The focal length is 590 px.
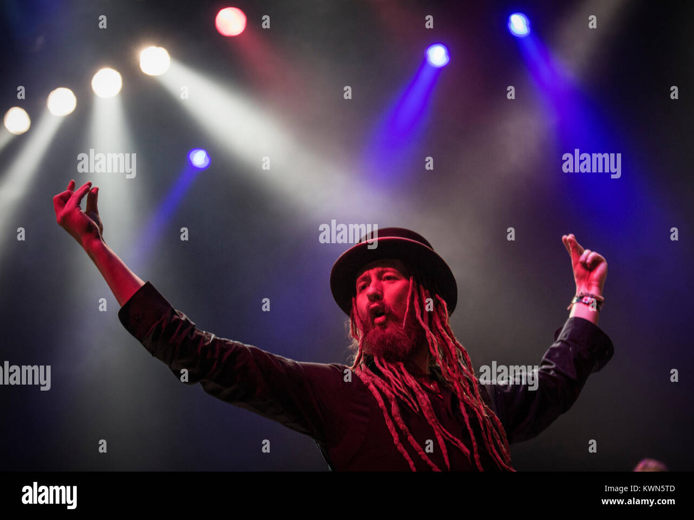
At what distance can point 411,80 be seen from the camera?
11.4 ft

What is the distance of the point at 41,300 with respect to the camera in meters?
3.34

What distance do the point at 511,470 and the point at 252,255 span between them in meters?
1.74

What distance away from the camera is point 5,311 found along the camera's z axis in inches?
132

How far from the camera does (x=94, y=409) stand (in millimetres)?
3195

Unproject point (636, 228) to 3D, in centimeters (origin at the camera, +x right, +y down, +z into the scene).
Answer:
(159, -17, 326)

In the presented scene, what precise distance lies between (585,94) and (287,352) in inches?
88.4

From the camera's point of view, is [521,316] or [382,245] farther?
[521,316]

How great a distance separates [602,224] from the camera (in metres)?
3.25

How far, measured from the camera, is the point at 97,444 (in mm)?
3144

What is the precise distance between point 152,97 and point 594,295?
265 cm

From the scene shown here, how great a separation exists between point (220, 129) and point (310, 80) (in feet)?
1.98

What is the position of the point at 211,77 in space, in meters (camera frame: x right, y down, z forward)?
(-0.81, -1.09, 3.55)

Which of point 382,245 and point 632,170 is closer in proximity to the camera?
point 382,245

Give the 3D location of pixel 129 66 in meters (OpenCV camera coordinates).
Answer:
(-1.28, -1.14, 3.51)

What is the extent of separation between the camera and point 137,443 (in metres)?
3.14

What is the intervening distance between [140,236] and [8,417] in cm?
120

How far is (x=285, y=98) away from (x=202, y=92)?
50 cm

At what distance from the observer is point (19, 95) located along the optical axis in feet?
11.4

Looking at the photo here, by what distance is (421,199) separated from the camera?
3329 mm

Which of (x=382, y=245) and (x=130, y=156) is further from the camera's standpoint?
(x=130, y=156)
